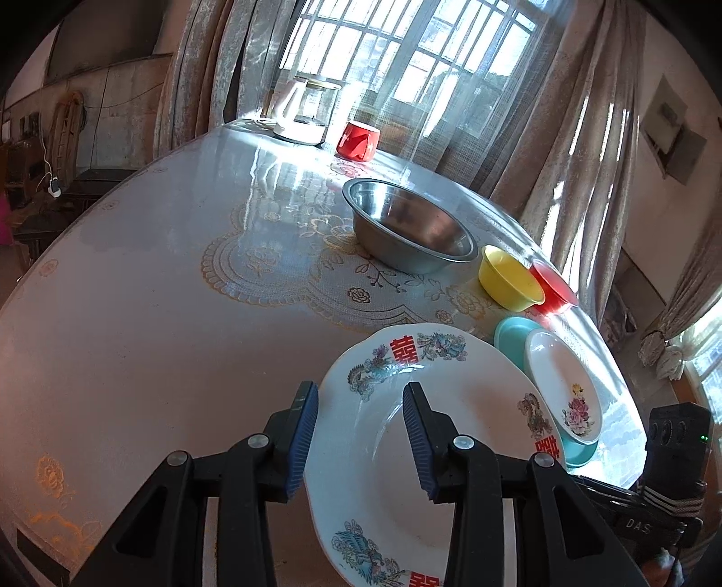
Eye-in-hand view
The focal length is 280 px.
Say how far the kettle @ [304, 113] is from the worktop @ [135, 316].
0.599 metres
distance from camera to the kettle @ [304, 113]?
0.516 metres
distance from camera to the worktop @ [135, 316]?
0.153 metres
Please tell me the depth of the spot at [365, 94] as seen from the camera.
0.856 metres
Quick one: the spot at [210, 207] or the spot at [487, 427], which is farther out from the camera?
The spot at [210, 207]
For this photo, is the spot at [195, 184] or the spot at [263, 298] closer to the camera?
The spot at [263, 298]
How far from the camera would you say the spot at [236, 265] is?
0.223 metres
